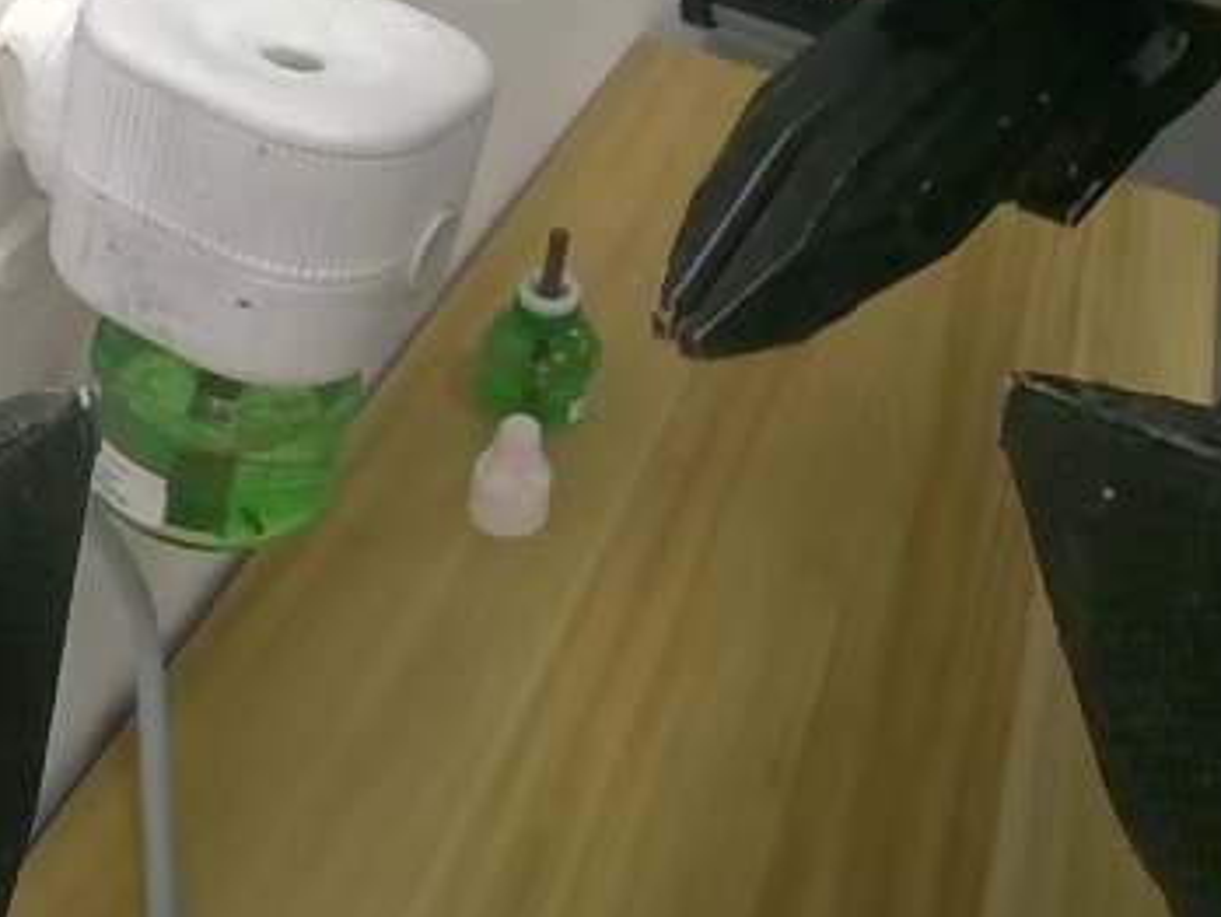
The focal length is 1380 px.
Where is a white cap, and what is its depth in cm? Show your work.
Pixel: (512, 488)
Endpoints: (510, 418), (510, 537)
Size in pixels = 537 − 418 = 119 px
Physical size ≈ 4.1 cm
Distance from the camera = focal length × physical size ÷ size in pixels = 1380 × 4.1 ÷ 119 = 47.5 cm
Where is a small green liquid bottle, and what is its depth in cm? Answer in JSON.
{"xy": [215, 460], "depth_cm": 19.9}
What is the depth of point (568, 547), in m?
0.454
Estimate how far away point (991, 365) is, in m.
0.524
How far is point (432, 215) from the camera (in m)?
0.182
